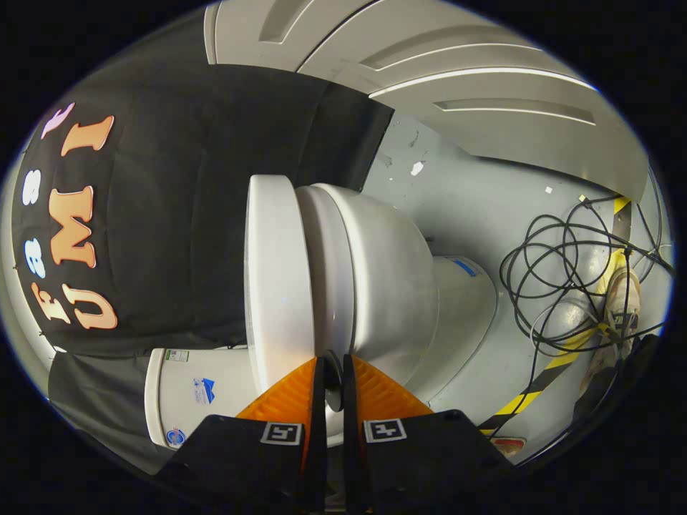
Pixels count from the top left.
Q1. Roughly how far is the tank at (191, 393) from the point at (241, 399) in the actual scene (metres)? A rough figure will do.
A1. 0.12 meters.

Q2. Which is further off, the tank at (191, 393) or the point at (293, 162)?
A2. The point at (293, 162).

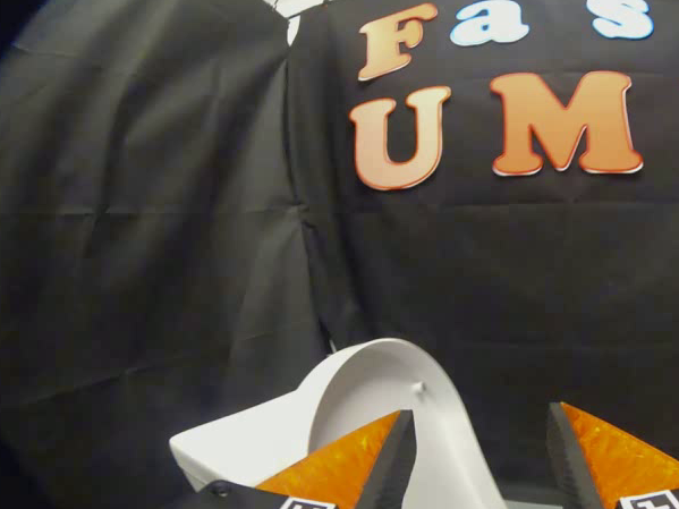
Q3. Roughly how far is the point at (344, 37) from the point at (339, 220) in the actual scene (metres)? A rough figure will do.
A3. 0.91 meters.

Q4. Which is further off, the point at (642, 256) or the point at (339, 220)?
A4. The point at (339, 220).

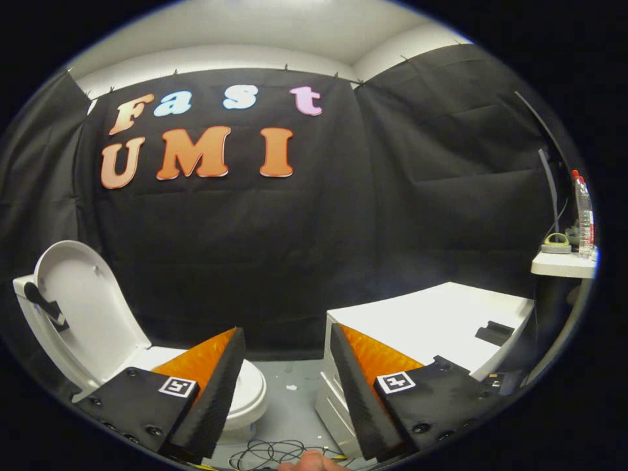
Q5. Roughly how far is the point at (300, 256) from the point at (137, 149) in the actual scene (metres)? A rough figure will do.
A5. 1.26 meters.

